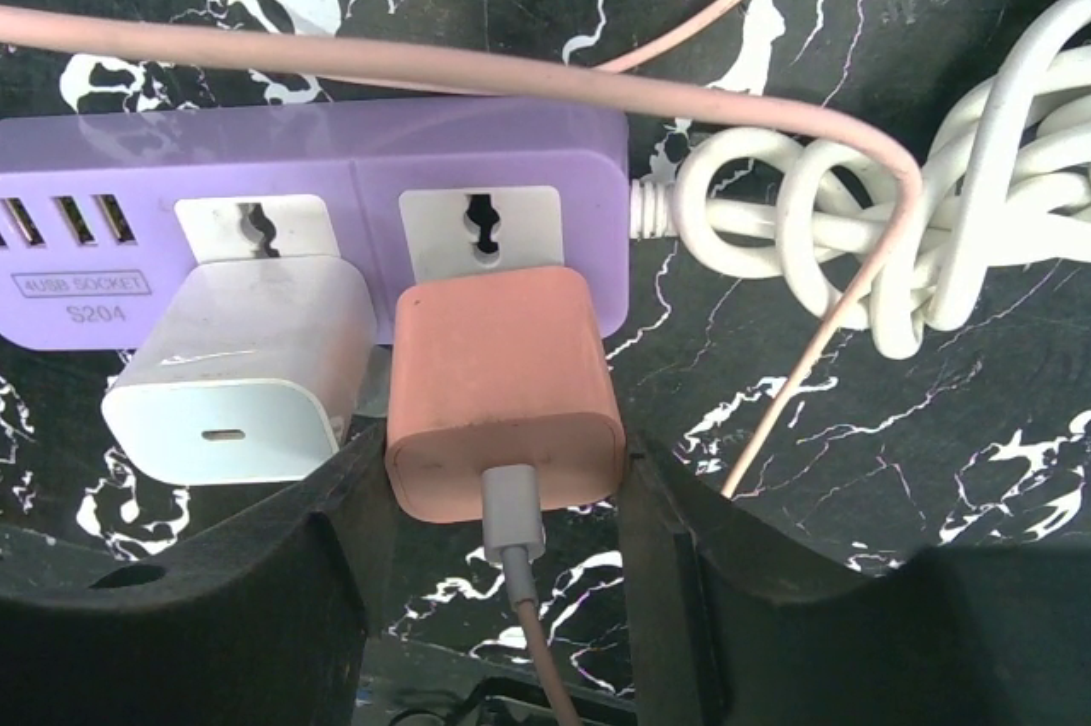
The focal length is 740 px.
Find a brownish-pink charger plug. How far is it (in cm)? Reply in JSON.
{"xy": [502, 397], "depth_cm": 12.9}
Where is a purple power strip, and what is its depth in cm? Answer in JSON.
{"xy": [70, 288], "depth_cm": 17.3}
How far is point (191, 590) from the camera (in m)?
0.067
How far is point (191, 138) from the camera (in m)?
0.161
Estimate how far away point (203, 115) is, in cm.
17.0
